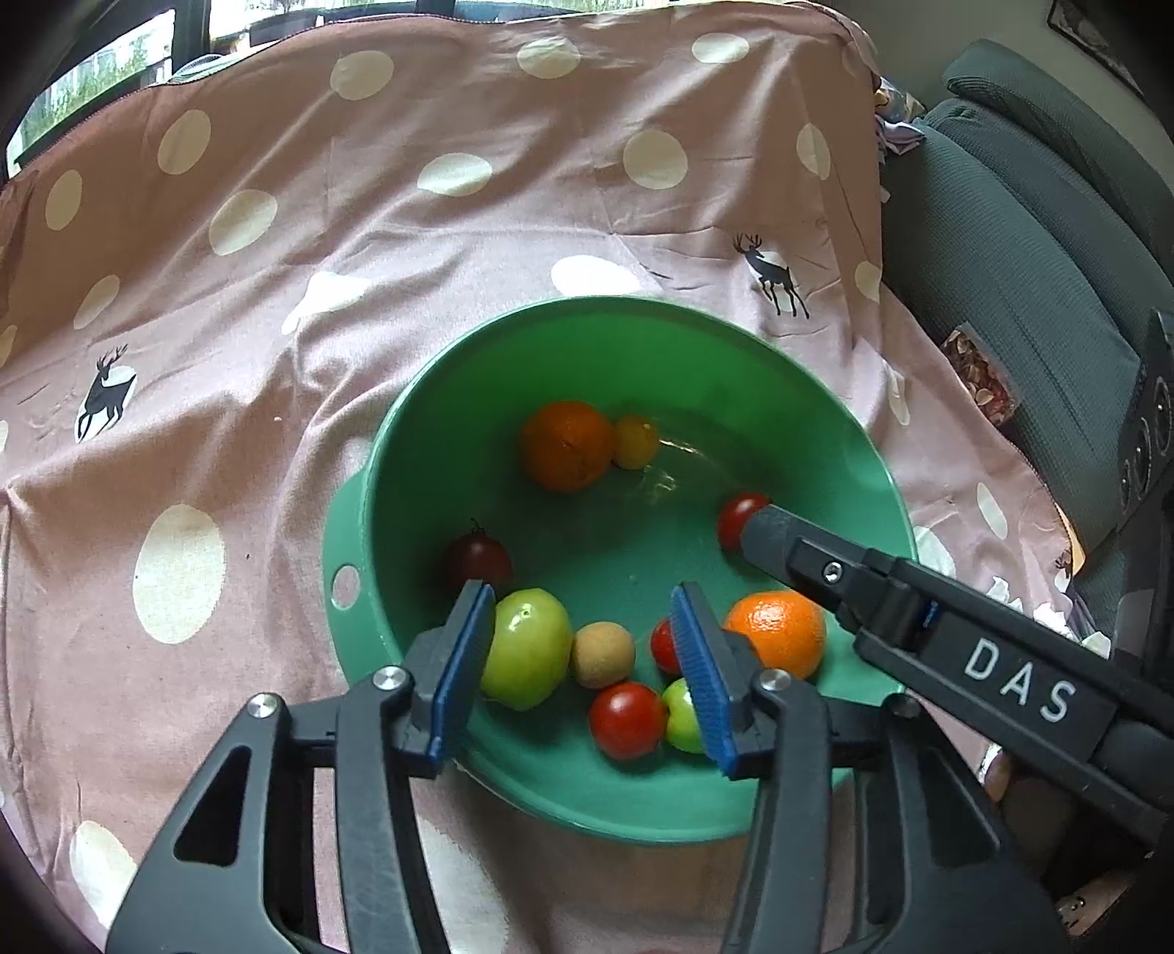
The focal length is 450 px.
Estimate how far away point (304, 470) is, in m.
0.16
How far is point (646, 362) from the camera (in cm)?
21.1
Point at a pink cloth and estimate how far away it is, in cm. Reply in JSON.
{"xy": [366, 293], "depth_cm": 23.5}
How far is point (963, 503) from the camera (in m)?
0.33
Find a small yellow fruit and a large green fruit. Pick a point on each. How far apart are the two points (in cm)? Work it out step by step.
Small yellow fruit: pixel (634, 439), depth ≈ 21.9 cm
Large green fruit: pixel (529, 649), depth ≈ 14.7 cm
Offset in the image plane ≈ 8.9 cm
Depth offset = 21.9 − 14.7 = 7.2 cm
Straight-line distance = √(offset in the image plane² + depth offset²) = √(8.9² + 7.2²) = 11.4 cm
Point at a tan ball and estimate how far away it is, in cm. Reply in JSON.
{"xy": [602, 654], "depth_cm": 16.0}
